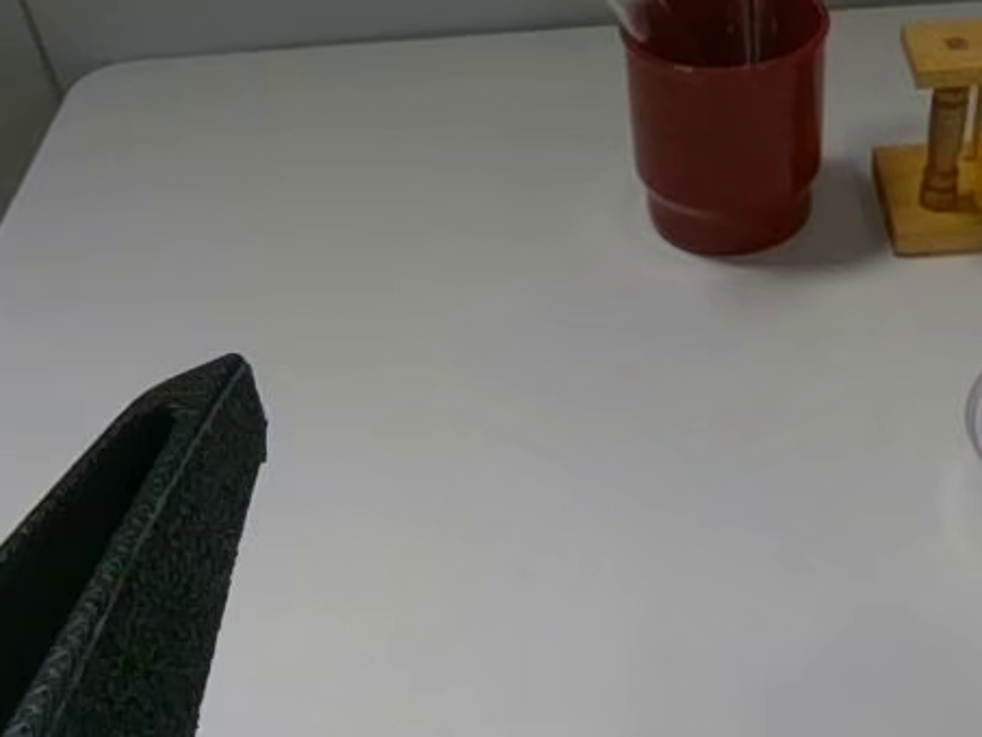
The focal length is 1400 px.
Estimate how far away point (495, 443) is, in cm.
50.1
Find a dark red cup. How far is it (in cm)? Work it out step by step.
Position in the image: (722, 111)
Edges: (631, 108), (819, 120)
Size in the image = sqrt((819 - 631)^2 + (120 - 108)^2) = 188 px
Physical size: about 7.3 cm
Depth = focal length * physical size / size in the image = 1400 * 7.3 / 188 = 54.4 cm
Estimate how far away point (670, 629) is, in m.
0.437
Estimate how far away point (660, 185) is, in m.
0.566
